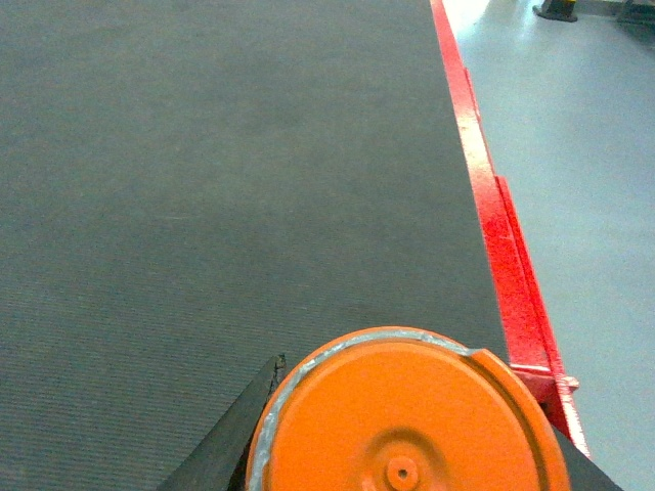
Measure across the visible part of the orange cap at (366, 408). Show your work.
Actual span: about 4.5 cm
Edge pixels: (264, 408), (540, 408)
Span in pixels = 540 - 264 = 276 px
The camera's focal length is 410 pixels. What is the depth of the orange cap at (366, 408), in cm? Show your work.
Depth = focal length * actual span / span in pixels = 410 * 4.5 / 276 = 6.7 cm
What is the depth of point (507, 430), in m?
0.062
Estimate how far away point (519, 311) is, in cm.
29.9
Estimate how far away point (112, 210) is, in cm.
33.9
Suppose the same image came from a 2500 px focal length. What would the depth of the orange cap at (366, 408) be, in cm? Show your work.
Depth = focal length * actual span / span in pixels = 2500 * 4.5 / 276 = 40.8 cm
